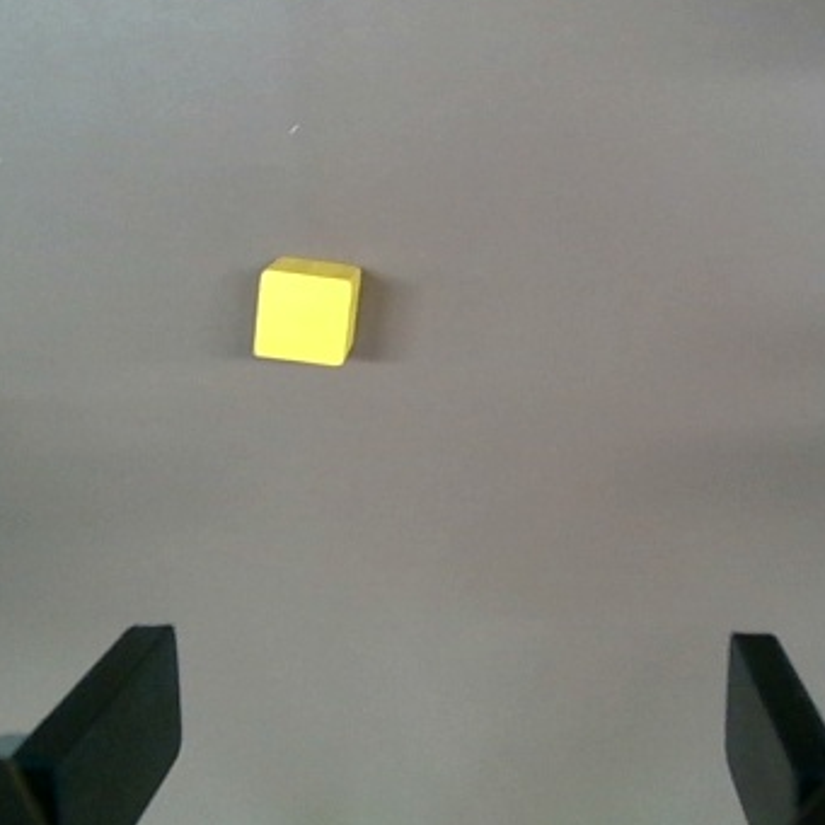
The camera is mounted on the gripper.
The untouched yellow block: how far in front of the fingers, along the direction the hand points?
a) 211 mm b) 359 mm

b) 359 mm

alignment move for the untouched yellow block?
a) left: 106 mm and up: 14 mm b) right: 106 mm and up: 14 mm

a) left: 106 mm and up: 14 mm

